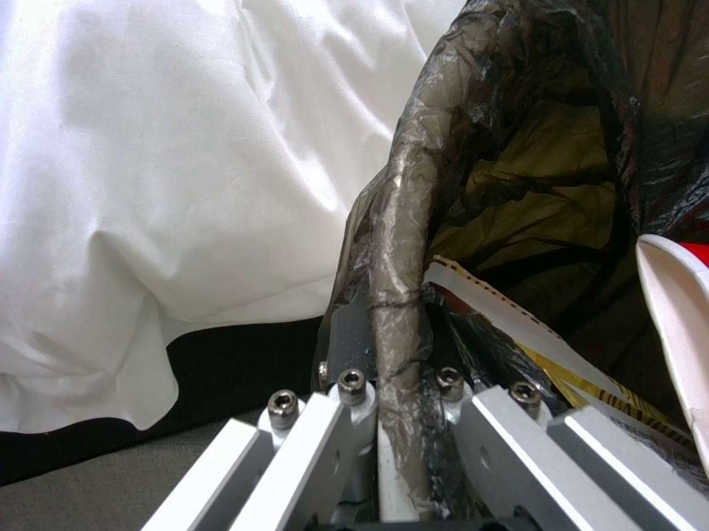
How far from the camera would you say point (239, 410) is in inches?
15.76

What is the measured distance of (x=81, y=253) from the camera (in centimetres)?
18.5

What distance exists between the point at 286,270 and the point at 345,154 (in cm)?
7.3

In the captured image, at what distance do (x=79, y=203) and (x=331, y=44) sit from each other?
0.164 meters

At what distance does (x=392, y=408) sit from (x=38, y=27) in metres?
0.215

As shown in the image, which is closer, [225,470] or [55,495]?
[225,470]

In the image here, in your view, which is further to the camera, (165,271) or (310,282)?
(310,282)

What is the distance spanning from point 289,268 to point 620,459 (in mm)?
206

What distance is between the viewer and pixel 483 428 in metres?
0.086

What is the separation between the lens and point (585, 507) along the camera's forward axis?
0.064m

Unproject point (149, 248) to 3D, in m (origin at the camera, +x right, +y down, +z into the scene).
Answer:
(-0.113, -0.006, 0.197)

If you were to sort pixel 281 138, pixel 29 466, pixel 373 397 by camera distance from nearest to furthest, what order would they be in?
1. pixel 373 397
2. pixel 281 138
3. pixel 29 466

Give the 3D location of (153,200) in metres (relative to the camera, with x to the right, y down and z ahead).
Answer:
(-0.109, -0.026, 0.194)

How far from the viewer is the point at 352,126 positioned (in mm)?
252

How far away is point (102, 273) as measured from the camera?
19.3 cm

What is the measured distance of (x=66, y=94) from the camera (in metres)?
0.176

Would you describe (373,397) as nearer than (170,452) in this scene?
Yes

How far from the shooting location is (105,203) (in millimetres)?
184

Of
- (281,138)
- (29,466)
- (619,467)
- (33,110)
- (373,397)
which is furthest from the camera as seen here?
(29,466)

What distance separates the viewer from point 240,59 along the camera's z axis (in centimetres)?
21.8

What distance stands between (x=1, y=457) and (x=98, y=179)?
0.371 m

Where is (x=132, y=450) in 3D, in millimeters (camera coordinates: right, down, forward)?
(-261, 164, 416)

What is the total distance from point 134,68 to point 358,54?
5.38 inches
